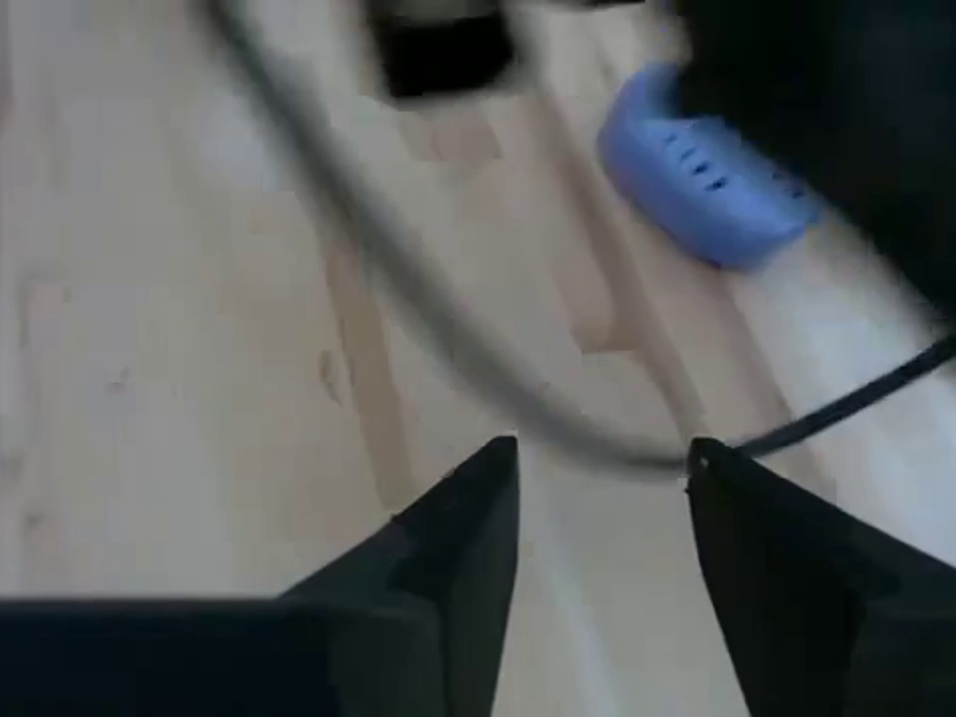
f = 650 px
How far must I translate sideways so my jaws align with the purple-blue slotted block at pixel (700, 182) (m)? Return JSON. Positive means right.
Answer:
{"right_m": 0.057}
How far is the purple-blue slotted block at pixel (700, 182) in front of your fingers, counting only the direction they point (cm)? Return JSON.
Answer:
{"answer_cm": 19.9}
